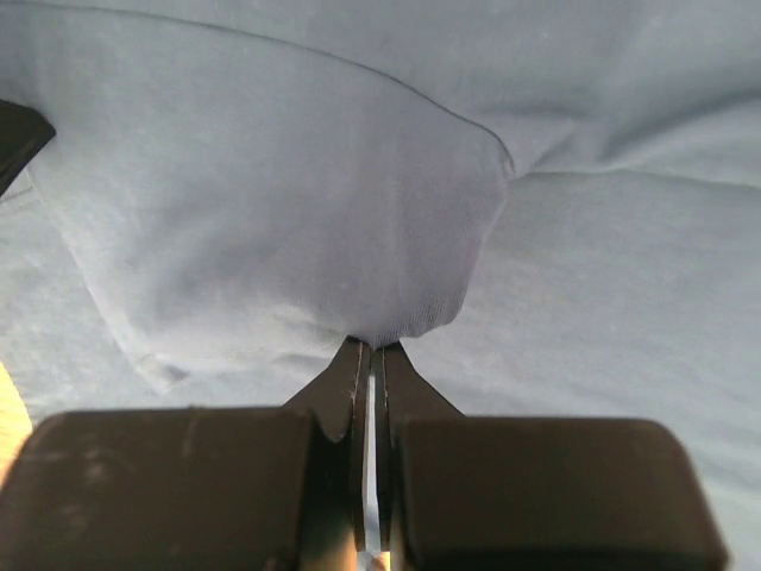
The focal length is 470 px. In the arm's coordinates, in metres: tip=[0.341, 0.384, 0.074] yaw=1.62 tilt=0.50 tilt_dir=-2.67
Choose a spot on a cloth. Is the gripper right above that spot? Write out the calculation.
Cloth: pixel (270, 179)
Spot straight below the gripper: (398, 288)
Gap right in the picture: about -0.053 m
Gap up in the picture: about 0.040 m
Picture right, in the arm's axes = (cos(yaw), sin(yaw)) = (cos(1.62), sin(1.62)) = (-0.049, 0.999)
Picture up, in the arm's axes = (-sin(yaw), cos(yaw)) = (-0.999, -0.049)
Move = gap right * picture right + gap up * picture up = -0.053 * (-0.049, 0.999) + 0.040 * (-0.999, -0.049) = (-0.037, -0.055) m
Goal = tip + move = (0.341, 0.384) + (-0.037, -0.055) = (0.304, 0.329) m
Distance to move = sqrt((-0.037)^2 + (-0.055)^2) = 0.066 m
Lined up (within 0.02 m)? 0.066 >= 0.02, so no
